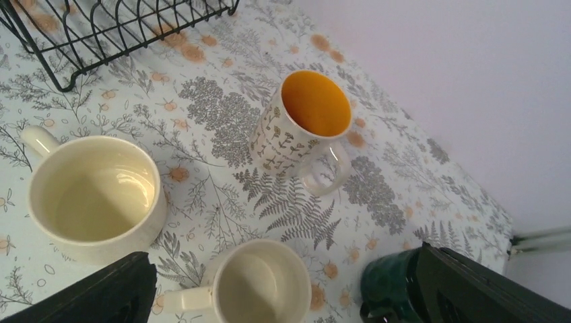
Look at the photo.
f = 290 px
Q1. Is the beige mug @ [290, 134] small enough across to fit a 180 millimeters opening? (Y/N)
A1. Y

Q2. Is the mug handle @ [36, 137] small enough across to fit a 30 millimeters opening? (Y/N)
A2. Y

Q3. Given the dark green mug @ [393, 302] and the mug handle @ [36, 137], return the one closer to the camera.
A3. mug handle

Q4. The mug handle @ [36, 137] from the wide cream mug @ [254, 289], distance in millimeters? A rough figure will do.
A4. 246

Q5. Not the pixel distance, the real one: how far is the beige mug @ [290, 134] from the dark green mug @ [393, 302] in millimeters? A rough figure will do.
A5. 208

